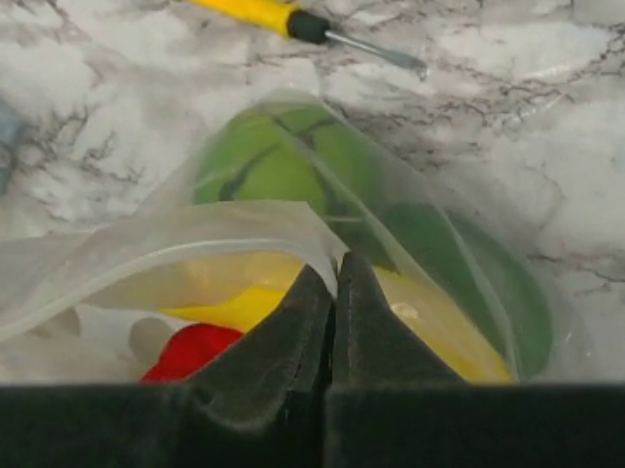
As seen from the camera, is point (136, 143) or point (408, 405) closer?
point (408, 405)

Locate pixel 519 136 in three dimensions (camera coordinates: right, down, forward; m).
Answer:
(0.093, -0.044, 0.297)

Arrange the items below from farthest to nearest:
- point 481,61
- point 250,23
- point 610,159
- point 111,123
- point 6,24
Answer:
point 6,24
point 111,123
point 250,23
point 481,61
point 610,159

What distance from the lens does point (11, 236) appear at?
1.552 ft

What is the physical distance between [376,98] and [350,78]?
0.018 m

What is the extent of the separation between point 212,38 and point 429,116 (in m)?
0.135

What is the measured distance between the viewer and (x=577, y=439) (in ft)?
0.104

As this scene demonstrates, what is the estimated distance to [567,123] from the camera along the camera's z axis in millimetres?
286

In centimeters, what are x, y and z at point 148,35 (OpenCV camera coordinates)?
(-9.5, -11.6, 39.5)

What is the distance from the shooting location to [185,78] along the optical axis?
0.385 metres

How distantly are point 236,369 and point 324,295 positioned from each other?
3.2 centimetres

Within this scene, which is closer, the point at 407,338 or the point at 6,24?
the point at 407,338

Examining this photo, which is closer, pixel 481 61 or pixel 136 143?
pixel 481 61

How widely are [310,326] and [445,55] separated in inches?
9.40

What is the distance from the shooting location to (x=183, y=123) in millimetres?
390

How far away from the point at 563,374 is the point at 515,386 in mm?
285

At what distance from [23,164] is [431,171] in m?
0.285

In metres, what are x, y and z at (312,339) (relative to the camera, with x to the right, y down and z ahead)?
(0.000, 0.015, 0.095)

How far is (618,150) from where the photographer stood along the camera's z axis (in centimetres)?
27.7

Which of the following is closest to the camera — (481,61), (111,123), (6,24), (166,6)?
(481,61)

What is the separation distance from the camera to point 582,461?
3.1 cm

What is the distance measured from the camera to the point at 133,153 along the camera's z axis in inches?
16.20

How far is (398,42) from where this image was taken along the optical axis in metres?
0.319
